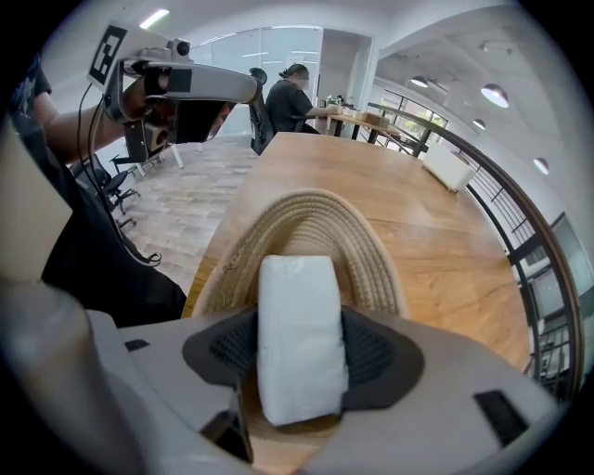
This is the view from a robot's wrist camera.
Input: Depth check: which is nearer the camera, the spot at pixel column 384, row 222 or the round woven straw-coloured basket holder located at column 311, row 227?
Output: round woven straw-coloured basket holder located at column 311, row 227
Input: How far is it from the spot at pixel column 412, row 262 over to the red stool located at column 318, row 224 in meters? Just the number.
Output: Red stool not visible
